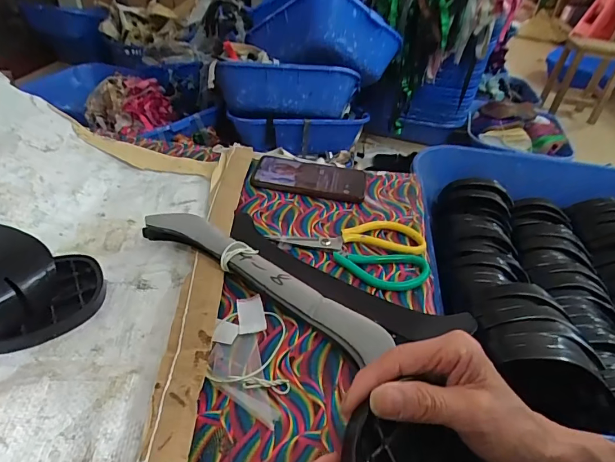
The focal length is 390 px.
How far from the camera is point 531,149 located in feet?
7.54

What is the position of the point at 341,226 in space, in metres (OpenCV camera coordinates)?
(0.044, -0.006, 0.518)

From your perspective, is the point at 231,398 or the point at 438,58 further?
the point at 438,58

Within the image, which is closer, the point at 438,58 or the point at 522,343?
the point at 522,343

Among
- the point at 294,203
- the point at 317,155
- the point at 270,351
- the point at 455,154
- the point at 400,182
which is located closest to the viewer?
the point at 270,351

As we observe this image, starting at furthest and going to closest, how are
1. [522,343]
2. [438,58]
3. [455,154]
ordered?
[438,58], [455,154], [522,343]

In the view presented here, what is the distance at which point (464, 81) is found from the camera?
7.055 ft

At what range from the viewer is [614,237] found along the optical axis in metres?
0.74

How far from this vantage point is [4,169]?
1.496 ft

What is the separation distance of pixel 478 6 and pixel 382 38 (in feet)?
2.19

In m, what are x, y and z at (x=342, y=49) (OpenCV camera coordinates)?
(0.155, -0.798, 1.721)

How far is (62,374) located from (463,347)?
1.011 feet

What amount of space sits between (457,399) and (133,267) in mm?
345

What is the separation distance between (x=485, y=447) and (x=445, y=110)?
7.464 feet

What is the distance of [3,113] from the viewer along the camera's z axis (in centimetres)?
51.8

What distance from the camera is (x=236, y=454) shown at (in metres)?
0.29

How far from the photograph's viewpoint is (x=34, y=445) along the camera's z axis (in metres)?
0.28

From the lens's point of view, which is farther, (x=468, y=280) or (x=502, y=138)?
(x=502, y=138)

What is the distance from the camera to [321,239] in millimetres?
475

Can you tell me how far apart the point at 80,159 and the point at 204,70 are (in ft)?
4.17

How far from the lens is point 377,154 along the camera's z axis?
2.27 meters

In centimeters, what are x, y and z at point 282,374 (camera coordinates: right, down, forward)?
(-2.2, 12.5, 34.2)

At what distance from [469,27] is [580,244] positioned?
1.81 metres
